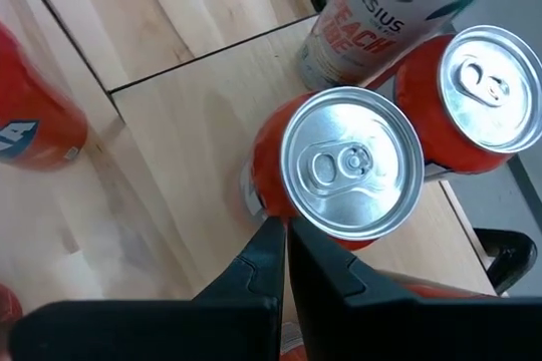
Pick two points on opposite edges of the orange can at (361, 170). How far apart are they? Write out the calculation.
True size ≈ 6.2 cm
Edge pixels: (256, 138), (420, 188)
Size in the image = √((420 − 256)² + (188 − 138)²) = 171 px
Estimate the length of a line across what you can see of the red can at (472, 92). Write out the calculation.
True size ≈ 5.6 cm
Edge pixels: (450, 35), (501, 163)
Size in the image = √((501 − 450)² + (163 − 35)²) = 138 px
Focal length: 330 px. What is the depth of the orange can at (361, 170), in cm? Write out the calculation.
Depth = focal length × true size ÷ size in the image = 330 × 6.2 ÷ 171 = 12.0 cm
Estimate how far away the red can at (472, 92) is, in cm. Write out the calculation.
Depth = focal length × true size ÷ size in the image = 330 × 5.6 ÷ 138 = 13.4 cm
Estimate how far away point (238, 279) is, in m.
0.065
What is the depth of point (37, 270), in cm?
23.5
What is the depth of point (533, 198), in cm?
137.4
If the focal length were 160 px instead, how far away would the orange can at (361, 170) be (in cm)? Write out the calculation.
Depth = focal length × true size ÷ size in the image = 160 × 6.2 ÷ 171 = 5.8 cm
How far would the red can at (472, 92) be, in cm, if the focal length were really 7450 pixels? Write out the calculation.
Depth = focal length × true size ÷ size in the image = 7450 × 5.6 ÷ 138 = 302.3 cm
